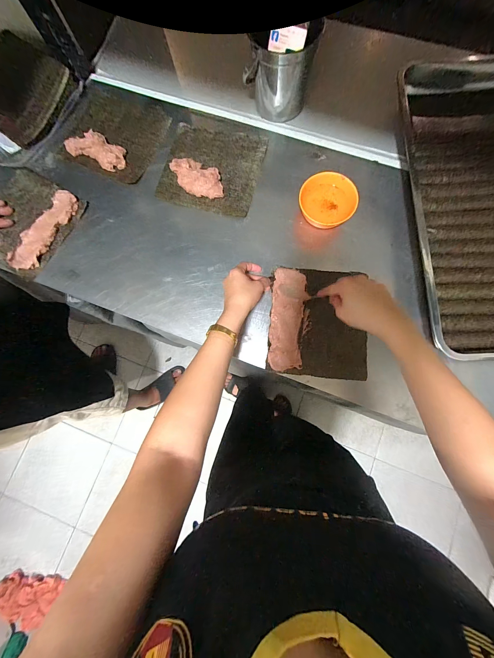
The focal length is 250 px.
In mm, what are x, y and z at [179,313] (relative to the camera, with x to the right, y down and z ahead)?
(-133, -30, 498)

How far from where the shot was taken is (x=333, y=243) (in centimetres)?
50.0

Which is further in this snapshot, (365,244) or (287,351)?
(365,244)

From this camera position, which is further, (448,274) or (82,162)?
(82,162)

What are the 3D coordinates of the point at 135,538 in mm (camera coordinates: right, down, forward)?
(-88, 165, 200)

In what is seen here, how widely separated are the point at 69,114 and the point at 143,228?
12.35 inches

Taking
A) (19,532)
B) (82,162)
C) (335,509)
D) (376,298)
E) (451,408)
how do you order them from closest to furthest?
(451,408)
(376,298)
(335,509)
(82,162)
(19,532)

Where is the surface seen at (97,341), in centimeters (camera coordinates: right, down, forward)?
(-76.3, 6.4, 129.7)

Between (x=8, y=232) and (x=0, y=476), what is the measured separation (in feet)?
4.416

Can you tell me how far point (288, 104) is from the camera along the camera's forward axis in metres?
0.538

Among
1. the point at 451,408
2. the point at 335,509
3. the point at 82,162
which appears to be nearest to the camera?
the point at 451,408

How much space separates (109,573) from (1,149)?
2.633 feet

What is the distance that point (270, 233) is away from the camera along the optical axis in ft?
1.698

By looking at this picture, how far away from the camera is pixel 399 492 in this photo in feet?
3.427

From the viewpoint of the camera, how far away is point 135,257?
527 mm

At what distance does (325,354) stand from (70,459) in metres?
1.496

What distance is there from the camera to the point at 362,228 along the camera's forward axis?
51.3 centimetres

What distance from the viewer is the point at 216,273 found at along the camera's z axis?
19.87 inches

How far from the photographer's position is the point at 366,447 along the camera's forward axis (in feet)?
3.952

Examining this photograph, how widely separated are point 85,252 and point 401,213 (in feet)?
2.133

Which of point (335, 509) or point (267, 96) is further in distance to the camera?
point (267, 96)

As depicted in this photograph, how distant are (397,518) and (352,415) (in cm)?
40.9

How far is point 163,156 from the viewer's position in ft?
1.820
